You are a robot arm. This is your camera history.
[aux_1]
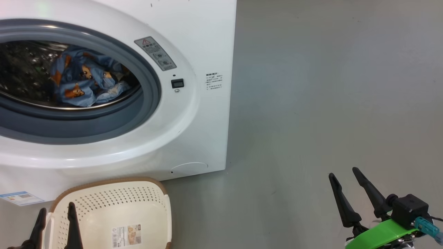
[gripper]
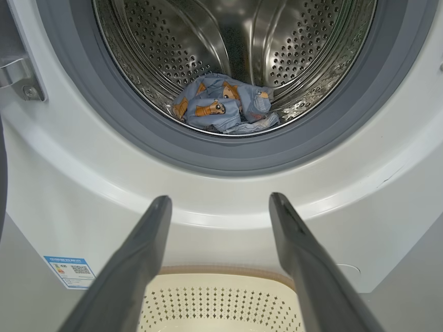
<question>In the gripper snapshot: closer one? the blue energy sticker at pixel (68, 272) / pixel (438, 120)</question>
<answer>Pixel (438, 120)</answer>
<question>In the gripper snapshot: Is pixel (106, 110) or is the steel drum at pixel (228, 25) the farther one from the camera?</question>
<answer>The steel drum at pixel (228, 25)</answer>
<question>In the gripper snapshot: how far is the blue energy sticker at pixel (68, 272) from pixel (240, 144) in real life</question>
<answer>37.3 centimeters</answer>
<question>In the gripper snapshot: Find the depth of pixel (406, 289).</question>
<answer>51.3 centimeters</answer>
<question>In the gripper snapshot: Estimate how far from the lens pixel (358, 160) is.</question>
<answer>29.7 centimeters</answer>
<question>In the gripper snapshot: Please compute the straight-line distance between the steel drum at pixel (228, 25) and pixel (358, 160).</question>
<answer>36.7 centimeters</answer>
